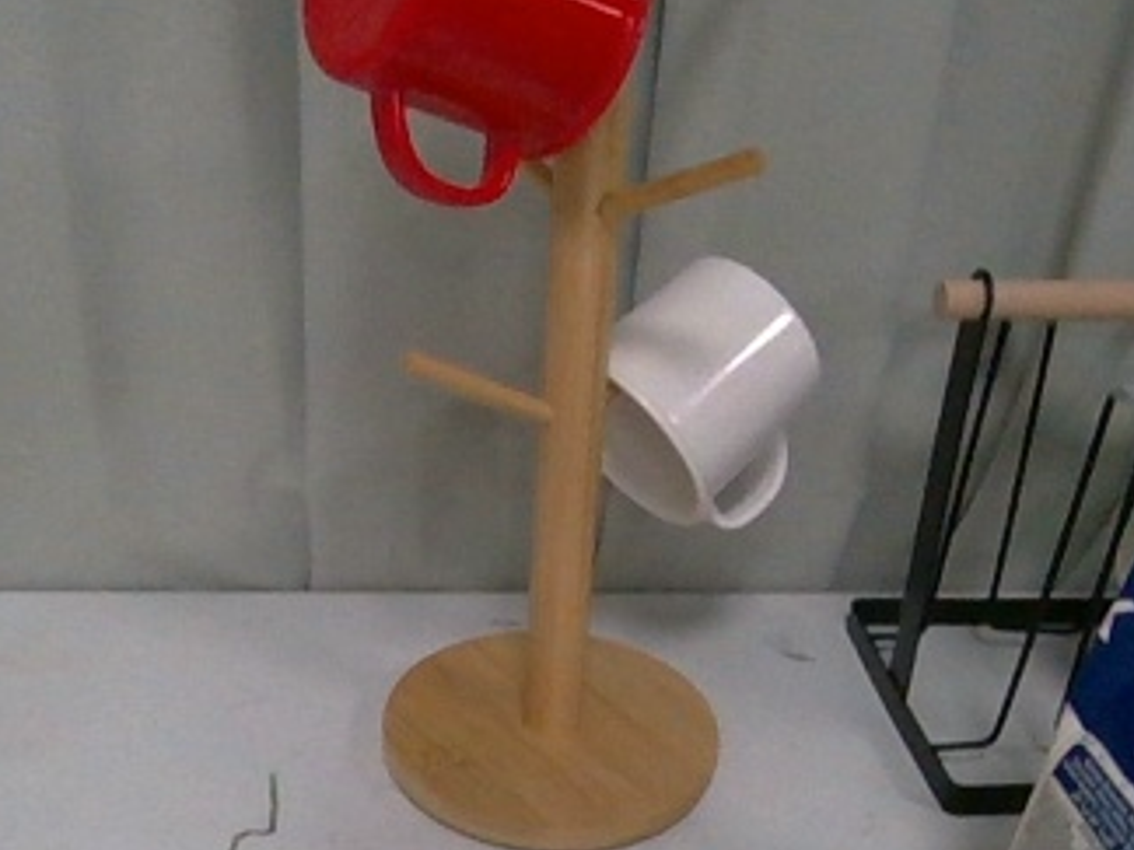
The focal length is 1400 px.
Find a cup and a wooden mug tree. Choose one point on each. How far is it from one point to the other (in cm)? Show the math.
Cup: pixel (712, 362), depth ≈ 45.3 cm
Wooden mug tree: pixel (551, 739), depth ≈ 50.7 cm
Offset in the image plane ≈ 13.7 cm
Depth offset = 50.7 − 45.3 = 5.4 cm
Straight-line distance = √(offset in the image plane² + depth offset²) = √(13.7² + 5.4²) = 14.7 cm
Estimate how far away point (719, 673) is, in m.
0.571
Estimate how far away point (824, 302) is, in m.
0.528
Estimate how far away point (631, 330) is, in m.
0.462
